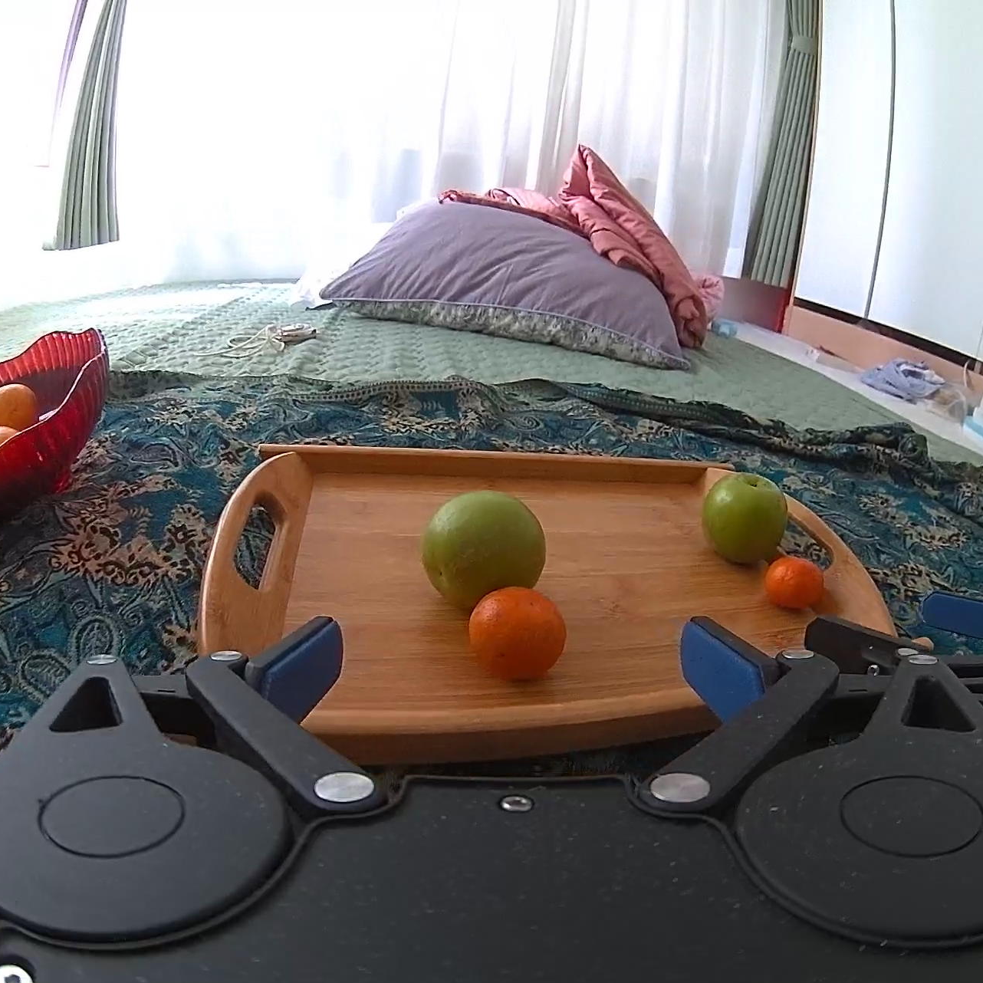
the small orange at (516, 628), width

approximately 4.1 centimeters

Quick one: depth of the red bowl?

approximately 38.4 centimeters

